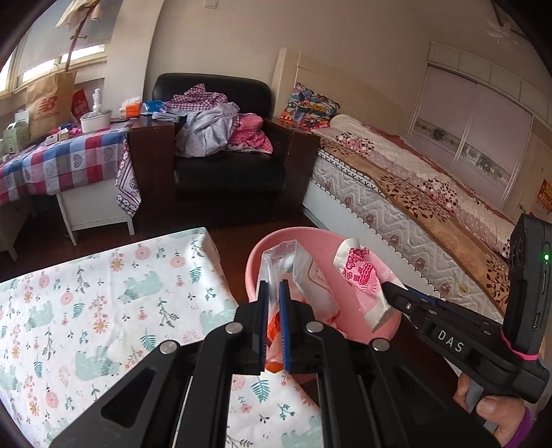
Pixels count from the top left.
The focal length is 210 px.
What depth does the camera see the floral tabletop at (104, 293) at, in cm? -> Looks like 20.2 centimetres.
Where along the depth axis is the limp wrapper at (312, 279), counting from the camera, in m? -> I'd say 0.124 metres.
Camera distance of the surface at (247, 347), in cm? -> 7.3 centimetres.
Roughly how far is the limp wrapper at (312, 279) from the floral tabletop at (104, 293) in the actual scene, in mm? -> Estimated: 261 millimetres.
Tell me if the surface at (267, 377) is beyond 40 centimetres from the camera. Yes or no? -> no
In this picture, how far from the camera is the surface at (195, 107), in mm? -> 1001 millimetres from the camera.
